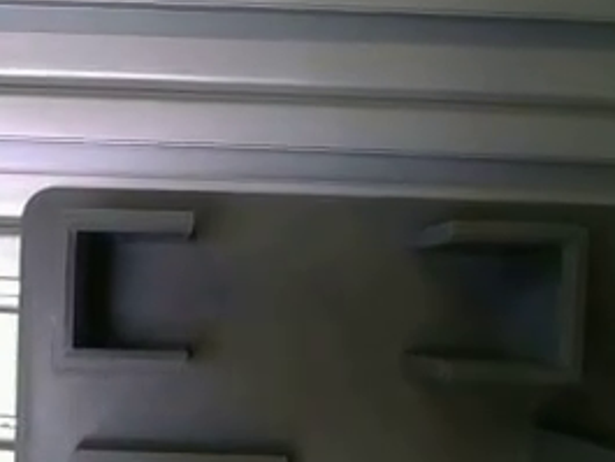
Which is farther away in this picture, the slatted metal table at column 300, row 1 or the spot at pixel column 511, row 244?
slatted metal table at column 300, row 1
Under 400 mm from the camera, the spot at pixel column 103, row 249? (Y/N)
Y.
distance from camera to the spot at pixel column 330, row 159 in millimetres? Roughly is fine. Just the number.
269
